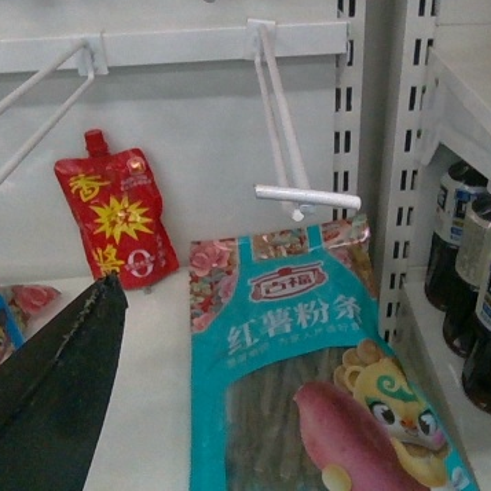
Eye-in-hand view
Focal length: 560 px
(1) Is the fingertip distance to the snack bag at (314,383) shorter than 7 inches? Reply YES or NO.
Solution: NO
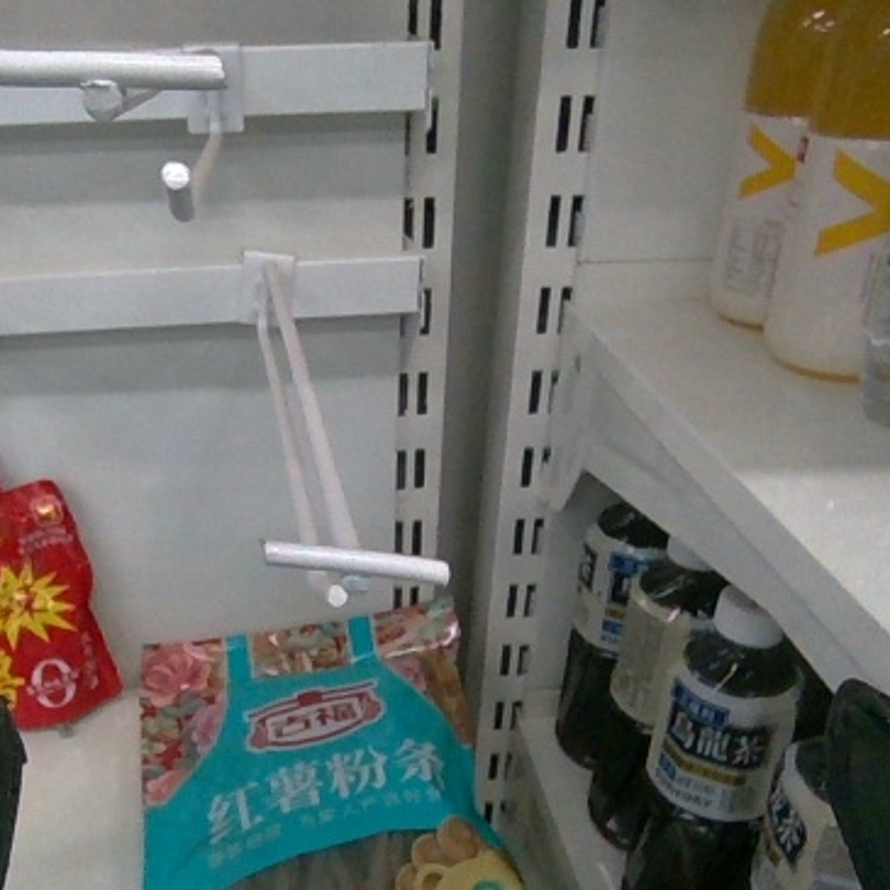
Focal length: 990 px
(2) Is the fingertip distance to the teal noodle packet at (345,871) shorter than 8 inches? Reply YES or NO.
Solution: NO
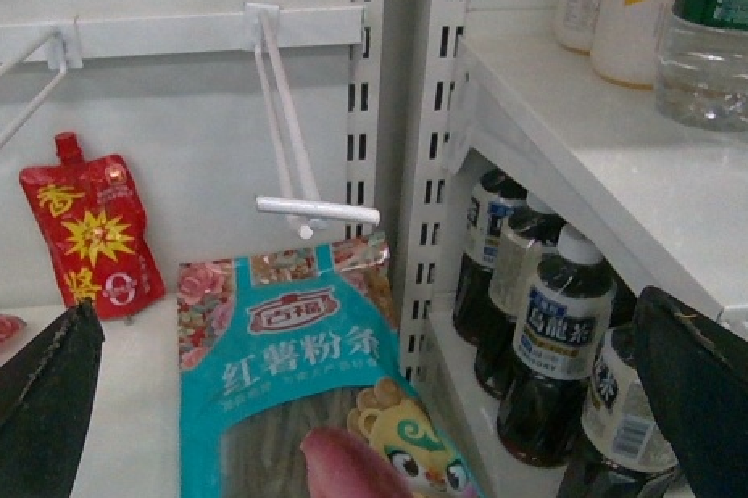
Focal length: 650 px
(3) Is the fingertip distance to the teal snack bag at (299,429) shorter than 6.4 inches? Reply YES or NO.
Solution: NO
